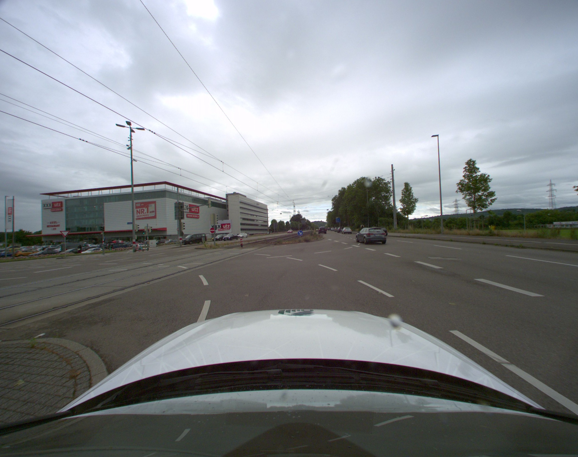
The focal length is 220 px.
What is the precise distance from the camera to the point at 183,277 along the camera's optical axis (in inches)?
289

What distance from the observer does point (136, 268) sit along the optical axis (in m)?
10.1

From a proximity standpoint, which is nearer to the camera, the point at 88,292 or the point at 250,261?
the point at 88,292

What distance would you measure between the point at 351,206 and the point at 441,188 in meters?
34.6

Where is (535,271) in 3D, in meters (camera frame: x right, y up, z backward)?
(7.32, -1.32, -6.53)

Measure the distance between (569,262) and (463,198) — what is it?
727 inches

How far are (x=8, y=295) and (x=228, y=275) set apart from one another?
233 inches

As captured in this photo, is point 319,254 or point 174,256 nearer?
point 319,254

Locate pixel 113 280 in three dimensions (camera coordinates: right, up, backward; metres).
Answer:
(-6.14, -1.79, -7.39)

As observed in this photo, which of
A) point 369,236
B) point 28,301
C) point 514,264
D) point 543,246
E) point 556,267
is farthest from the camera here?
point 369,236

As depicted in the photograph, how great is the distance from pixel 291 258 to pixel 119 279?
674cm

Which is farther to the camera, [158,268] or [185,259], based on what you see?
[185,259]

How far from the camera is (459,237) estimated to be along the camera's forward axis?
20403 millimetres

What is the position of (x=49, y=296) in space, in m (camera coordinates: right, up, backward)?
(-6.31, -1.76, -5.59)

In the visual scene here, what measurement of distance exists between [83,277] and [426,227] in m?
34.1

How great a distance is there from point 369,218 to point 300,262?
5287 centimetres

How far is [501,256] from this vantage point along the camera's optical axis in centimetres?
954

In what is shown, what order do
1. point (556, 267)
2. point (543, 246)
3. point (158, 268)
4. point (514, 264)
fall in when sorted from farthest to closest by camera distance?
point (543, 246), point (158, 268), point (514, 264), point (556, 267)

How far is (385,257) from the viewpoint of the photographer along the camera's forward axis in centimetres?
1014

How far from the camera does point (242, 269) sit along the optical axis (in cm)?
832

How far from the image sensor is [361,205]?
63.5 meters

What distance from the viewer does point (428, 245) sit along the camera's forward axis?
1539 cm

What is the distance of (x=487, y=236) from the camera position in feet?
62.4
